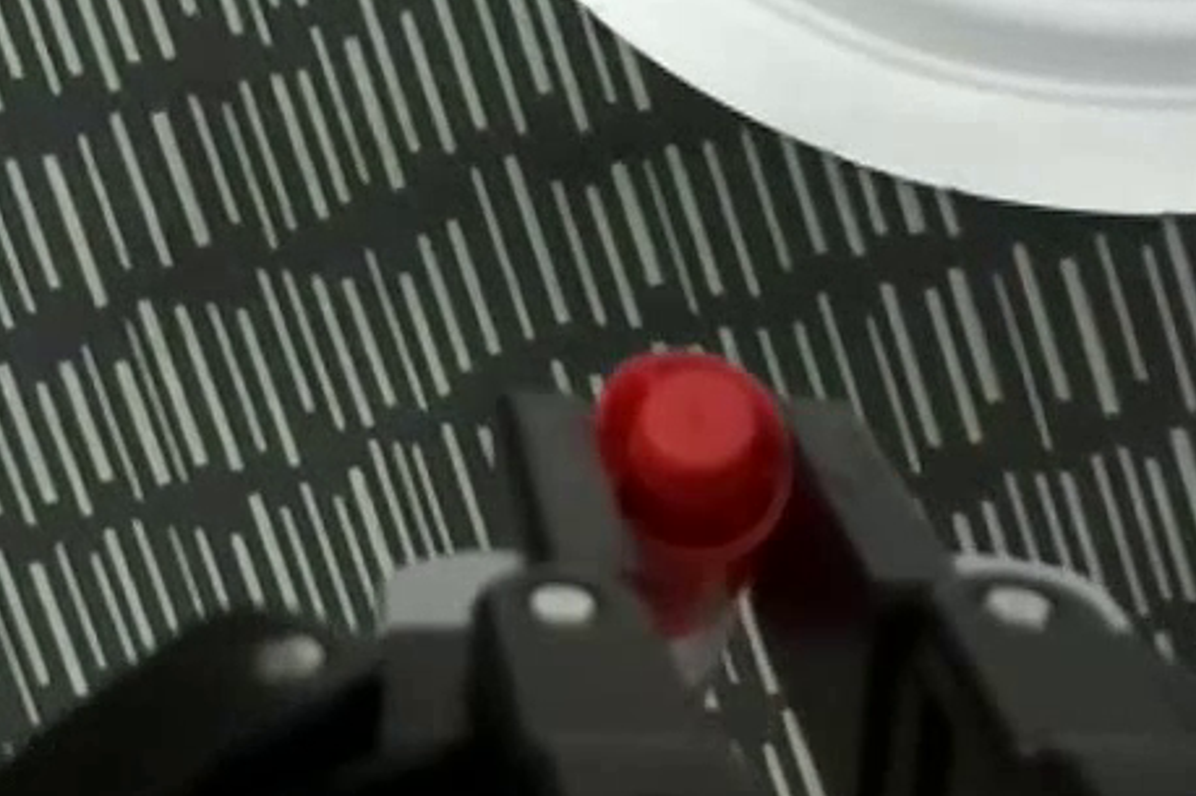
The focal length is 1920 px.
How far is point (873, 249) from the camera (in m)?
0.303
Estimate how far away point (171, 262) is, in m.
0.327
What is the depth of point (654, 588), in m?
0.159
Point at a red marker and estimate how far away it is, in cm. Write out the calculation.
Pixel: (695, 450)
Endpoints: (666, 352), (737, 590)
Span in the image = sqrt((737 - 666)**2 + (590 - 352)**2) = 248 px
Actual span ~ 2.1 cm
Distance from the camera = focal length * actual span / span in the image = 1920 * 2.1 / 248 = 16.3 cm
